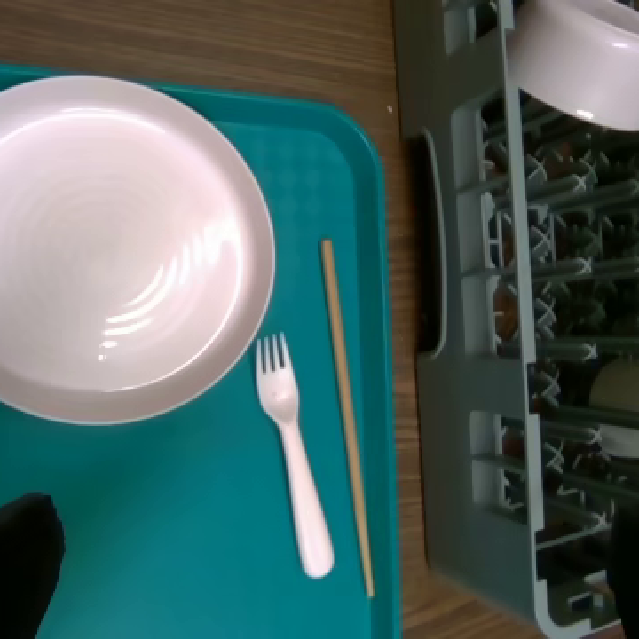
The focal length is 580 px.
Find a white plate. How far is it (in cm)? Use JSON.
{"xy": [89, 247], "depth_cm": 31.9}
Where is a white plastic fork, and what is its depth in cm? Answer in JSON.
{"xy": [277, 391], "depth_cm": 35.9}
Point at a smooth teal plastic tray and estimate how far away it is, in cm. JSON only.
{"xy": [167, 487], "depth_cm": 33.7}
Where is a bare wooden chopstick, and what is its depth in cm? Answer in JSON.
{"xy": [325, 245], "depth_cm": 37.6}
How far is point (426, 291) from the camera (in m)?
0.416
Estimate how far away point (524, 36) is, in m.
0.344
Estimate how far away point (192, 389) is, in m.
0.326
